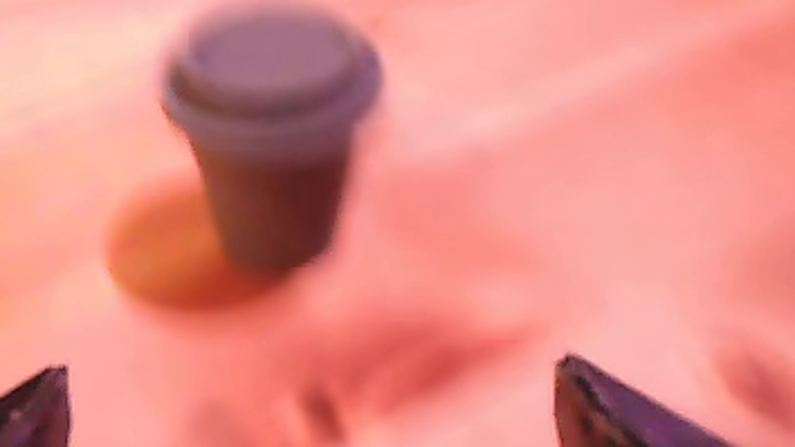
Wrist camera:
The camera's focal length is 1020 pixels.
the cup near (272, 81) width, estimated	3.0cm.
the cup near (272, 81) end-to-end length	4.2cm.
